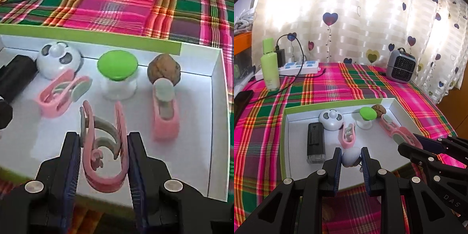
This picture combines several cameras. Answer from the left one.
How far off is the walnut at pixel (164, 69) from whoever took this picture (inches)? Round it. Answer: It's 8 in away.
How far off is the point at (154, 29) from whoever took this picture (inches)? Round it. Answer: It's 11 in away.
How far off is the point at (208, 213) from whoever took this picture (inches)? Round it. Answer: It's 3 in away.
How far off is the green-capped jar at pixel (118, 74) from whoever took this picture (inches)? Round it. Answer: It's 7 in away.
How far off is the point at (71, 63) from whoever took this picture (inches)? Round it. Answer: It's 9 in away.
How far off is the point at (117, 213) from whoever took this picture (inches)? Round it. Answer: It's 6 in away.
